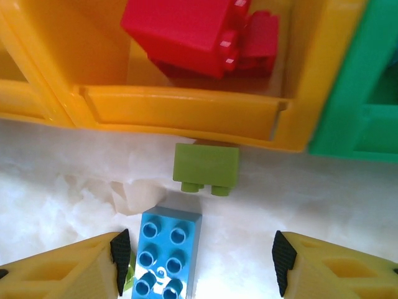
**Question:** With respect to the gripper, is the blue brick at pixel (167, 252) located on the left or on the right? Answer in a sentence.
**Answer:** Relative to the end effector, the blue brick at pixel (167, 252) falls on the left.

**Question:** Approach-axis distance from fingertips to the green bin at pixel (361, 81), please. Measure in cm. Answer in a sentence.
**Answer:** Measured along the approach axis, the fingertips are short of the green bin at pixel (361, 81) by 1.8 cm.

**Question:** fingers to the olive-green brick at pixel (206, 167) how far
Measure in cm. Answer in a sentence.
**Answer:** The olive-green brick at pixel (206, 167) lies roughly 3.9 cm from the fingertips.

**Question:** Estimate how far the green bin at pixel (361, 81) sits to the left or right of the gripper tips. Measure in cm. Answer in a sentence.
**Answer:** The horizontal offset in the image from the tool tip to the green bin at pixel (361, 81) is 5.6 cm right.

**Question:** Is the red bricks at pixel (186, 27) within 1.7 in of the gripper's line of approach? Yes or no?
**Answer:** No

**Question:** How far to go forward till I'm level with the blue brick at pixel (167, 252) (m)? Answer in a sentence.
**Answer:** Ignoring sideways offset, the blue brick at pixel (167, 252) is ahead of the fingertips along the approach axis by 0.028 m.

